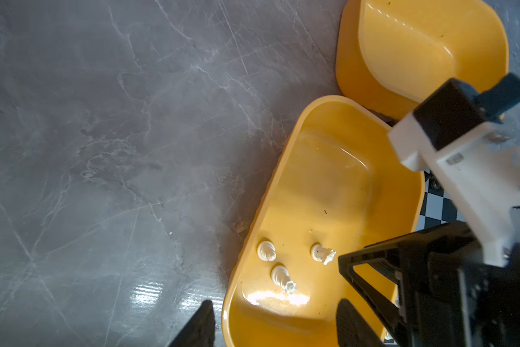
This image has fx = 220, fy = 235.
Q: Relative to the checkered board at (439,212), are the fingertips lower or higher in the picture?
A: lower
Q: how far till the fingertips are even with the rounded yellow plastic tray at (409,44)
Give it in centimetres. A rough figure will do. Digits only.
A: 32
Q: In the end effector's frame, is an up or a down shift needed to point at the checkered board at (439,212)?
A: down
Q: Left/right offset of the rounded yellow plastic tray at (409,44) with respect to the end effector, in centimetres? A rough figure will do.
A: right 21
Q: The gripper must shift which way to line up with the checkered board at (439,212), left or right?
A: right
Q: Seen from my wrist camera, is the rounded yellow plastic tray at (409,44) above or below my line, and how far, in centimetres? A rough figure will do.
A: up 12
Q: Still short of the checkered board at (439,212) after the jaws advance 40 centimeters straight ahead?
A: no
